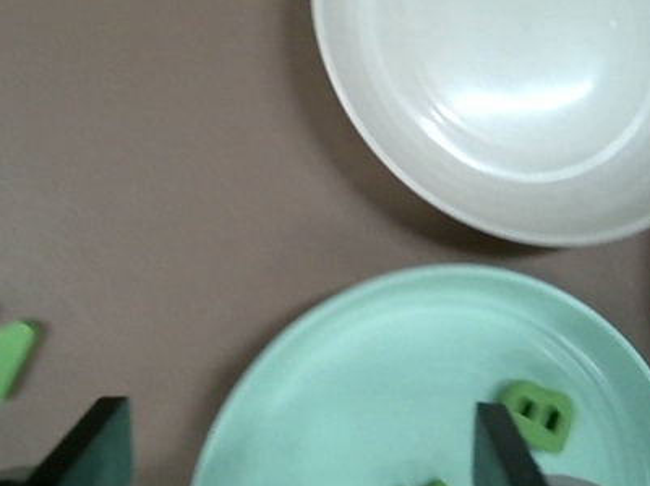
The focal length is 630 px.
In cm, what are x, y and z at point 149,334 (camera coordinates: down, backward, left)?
(3.5, -25.0, 6.8)

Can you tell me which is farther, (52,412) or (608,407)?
(608,407)

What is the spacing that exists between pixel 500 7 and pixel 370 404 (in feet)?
0.594

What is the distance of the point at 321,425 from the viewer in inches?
9.96

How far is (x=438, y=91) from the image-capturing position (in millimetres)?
266

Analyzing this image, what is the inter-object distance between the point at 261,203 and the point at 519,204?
0.346ft

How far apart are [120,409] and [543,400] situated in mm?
177

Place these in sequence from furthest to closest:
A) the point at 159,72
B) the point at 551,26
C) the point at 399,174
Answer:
the point at 551,26 → the point at 159,72 → the point at 399,174

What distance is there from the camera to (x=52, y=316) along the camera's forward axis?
245 mm

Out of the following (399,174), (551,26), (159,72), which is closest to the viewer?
(399,174)

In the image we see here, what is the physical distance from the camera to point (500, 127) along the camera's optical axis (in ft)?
0.885

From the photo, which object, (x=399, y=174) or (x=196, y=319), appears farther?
(x=196, y=319)

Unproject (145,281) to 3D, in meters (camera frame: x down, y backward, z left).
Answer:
(0.015, -0.250, 0.071)

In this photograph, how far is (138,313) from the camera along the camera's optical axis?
0.250 meters

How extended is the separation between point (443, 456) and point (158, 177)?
6.34 inches

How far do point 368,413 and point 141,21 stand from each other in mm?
183

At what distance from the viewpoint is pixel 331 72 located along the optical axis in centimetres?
23.5

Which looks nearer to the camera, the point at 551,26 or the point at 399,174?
the point at 399,174

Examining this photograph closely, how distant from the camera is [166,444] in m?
0.251

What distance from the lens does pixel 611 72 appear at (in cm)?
27.8

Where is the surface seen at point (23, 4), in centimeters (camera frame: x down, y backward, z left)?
(-9.5, -24.5, 12.0)

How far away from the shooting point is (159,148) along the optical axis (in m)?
0.252

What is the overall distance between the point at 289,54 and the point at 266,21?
0.055ft
